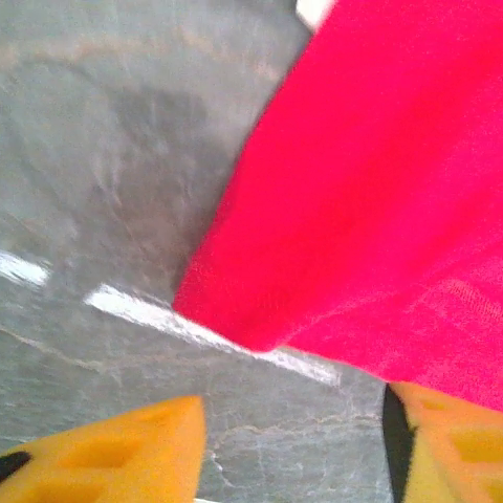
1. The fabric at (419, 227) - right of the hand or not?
yes
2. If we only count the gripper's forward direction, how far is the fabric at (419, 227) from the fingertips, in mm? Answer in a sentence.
The along-axis distance from the fingertips to the fabric at (419, 227) works out to 92 millimetres.
